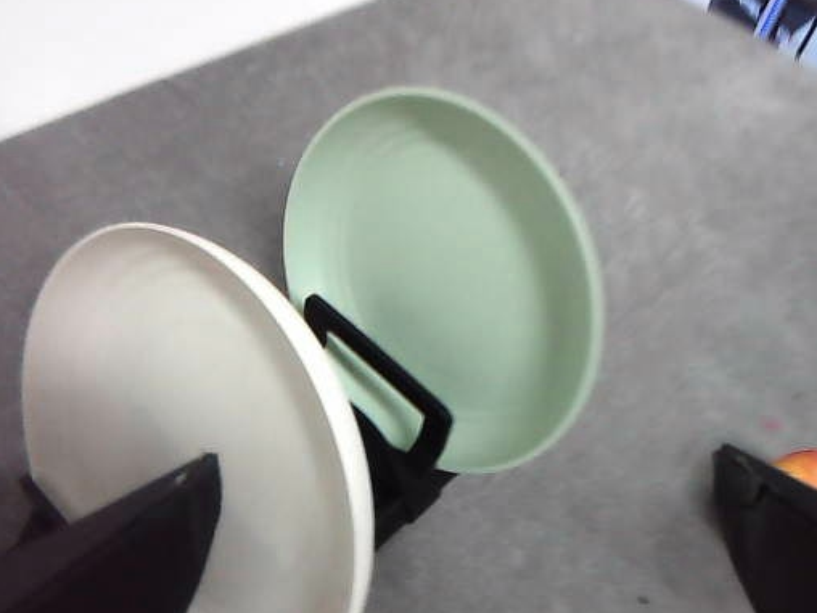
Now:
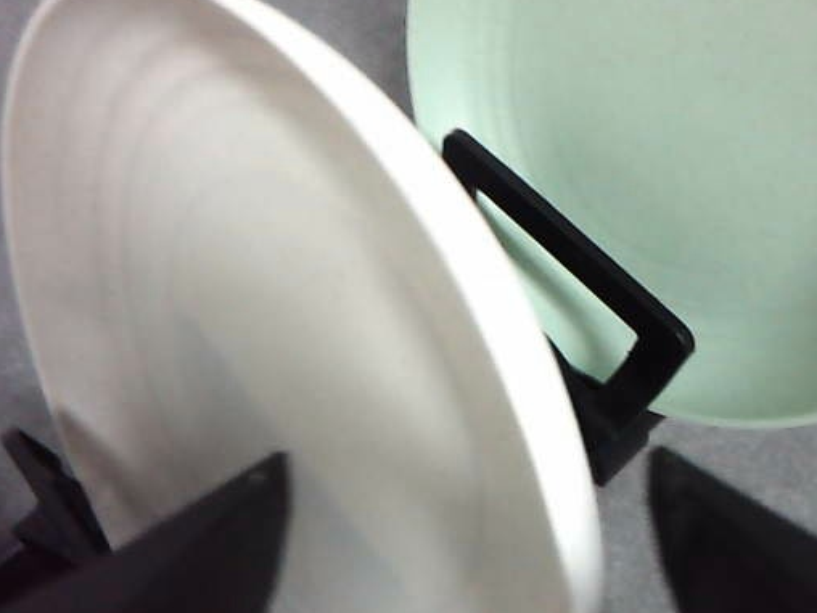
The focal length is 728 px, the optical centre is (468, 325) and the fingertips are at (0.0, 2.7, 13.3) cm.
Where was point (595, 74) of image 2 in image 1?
[396, 263]
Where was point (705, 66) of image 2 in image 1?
[452, 260]
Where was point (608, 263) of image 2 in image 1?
[403, 373]
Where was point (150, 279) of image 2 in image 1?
[120, 382]
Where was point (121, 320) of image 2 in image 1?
[92, 411]
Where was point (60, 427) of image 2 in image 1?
[38, 481]
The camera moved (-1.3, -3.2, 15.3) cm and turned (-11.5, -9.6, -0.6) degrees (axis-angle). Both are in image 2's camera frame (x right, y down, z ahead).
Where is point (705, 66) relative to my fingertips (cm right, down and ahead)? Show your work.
Same point in image 1: (452, 260)
Lens distortion: small
Without the rotation = (452, 260) rotated by (11.5, 9.6, 0.6) degrees = (578, 107)
Parallax in x = 578 - 705 = -127 px
Pixels from centre = 578 - 468 = 110 px
Depth = (focal length × move right - pixels from centre × move ahead) / parallax = (728 × (-1.3) - 110 × 15.3) / (-127) = (-946.4 - 1683) / (-127) = -2629.4 / (-127) = 20.7 cm
Right of the camera = (x - centre x) × depth / focal length = (705 - 468) × 20.7 / 728 = 6.7 cm
Down from the camera = (y - centre y) × depth / focal length = (66 - 325) × 20.7 / 728 = -7.4 cm
Offset = (right, down, depth) - fingertips = (6.7, -7.4, 20.7) - (0.0, 2.7, 13.3) = (6.7, -10.1, 7.4) cm
Would closing now pinch that exact spot? no
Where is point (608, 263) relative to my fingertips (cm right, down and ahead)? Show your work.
Same point in image 1: (403, 373)
Lens distortion: small
Without the rotation = (403, 373) rotated by (11.5, 9.6, 0.6) degrees = (526, 226)
Parallax in x = 526 - 608 = -82 px
Pixels from centre = 526 - 468 = 58 px
Depth = (focal length × move right - pixels from centre × move ahead) / parallax = (728 × (-1.3) - 58 × 15.3) / (-82) = (-946.4 - 887.4) / (-82) = -1833.8 / (-82) = 22.4 cm
Right of the camera = (x - centre x) × depth / focal length = (608 - 468) × 22.4 / 728 = 4.3 cm
Down from the camera = (y - centre y) × depth / focal length = (263 - 325) × 22.4 / 728 = -1.9 cm
Offset = (right, down, depth) - fingertips = (4.3, -1.9, 22.4) - (0.0, 2.7, 13.3) = (4.3, -4.6, 9.1) cm
Would closing now pinch that exact spot? no
